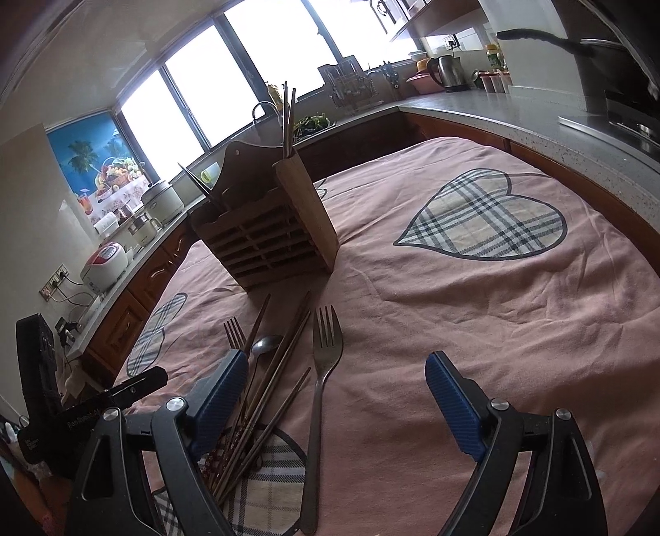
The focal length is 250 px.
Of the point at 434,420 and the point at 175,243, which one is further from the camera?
the point at 175,243

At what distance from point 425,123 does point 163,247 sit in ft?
4.740

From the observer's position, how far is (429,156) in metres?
0.442

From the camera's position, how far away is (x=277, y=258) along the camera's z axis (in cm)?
29.7

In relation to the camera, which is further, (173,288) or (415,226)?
(173,288)

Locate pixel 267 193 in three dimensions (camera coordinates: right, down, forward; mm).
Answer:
(-68, -90, 239)

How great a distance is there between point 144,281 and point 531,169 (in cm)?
147.2

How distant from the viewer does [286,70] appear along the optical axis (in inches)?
56.33

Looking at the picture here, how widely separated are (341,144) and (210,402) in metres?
1.356

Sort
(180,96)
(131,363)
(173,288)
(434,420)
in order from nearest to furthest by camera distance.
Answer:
1. (434,420)
2. (131,363)
3. (173,288)
4. (180,96)

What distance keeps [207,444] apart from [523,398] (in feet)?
0.516

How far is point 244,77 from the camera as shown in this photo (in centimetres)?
144.1

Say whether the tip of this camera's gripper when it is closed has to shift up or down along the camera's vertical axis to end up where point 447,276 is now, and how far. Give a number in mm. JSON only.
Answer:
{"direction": "up", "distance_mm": 42}

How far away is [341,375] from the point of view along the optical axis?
18.7cm

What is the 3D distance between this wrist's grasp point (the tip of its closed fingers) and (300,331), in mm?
118

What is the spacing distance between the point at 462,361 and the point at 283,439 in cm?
14.0

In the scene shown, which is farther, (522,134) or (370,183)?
(370,183)

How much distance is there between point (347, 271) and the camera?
0.284m

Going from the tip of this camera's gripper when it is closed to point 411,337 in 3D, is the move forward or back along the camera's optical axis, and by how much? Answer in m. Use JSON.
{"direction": "forward", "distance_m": 0.057}

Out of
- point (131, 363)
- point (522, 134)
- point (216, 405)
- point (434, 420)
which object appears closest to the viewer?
point (216, 405)

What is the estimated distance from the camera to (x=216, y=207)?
30.9 cm

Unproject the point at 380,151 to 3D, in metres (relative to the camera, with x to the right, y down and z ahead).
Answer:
(0.239, -0.694, 1.206)

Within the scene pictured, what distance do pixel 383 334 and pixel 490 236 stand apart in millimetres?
148

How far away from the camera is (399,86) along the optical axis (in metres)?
1.237

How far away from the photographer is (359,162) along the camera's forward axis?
4.110 feet

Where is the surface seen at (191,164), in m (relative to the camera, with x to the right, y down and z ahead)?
(-1.324, -1.089, 1.884)

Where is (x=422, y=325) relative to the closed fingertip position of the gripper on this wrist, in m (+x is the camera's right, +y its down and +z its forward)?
(0.067, -0.003, 0.060)
